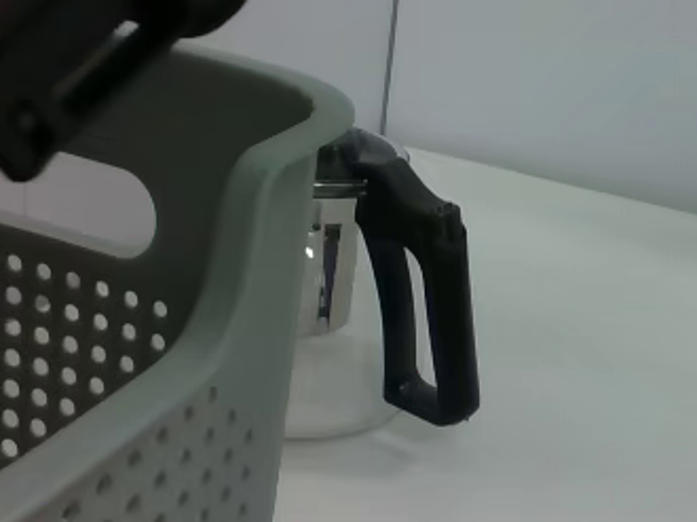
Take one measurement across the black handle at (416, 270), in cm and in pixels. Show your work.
Actual span ~ 11.4 cm
Opposite edges: (393, 149), (447, 425)
Span in the image = sqrt((447 - 393)**2 + (425 - 149)**2) = 281 px
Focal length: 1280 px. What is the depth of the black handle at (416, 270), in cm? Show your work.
Depth = focal length * actual span / span in the image = 1280 * 11.4 / 281 = 51.9 cm
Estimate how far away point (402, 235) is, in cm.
50.3
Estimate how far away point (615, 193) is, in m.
0.92
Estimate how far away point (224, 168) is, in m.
0.34
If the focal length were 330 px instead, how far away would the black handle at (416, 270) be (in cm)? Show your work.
Depth = focal length * actual span / span in the image = 330 * 11.4 / 281 = 13.4 cm
